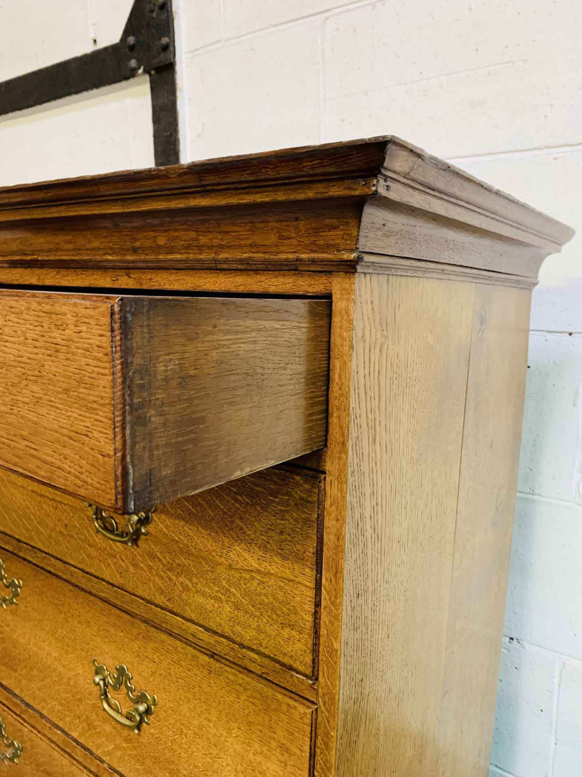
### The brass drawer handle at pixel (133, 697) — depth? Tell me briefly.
The distance from the camera to the brass drawer handle at pixel (133, 697) is 770 millimeters.

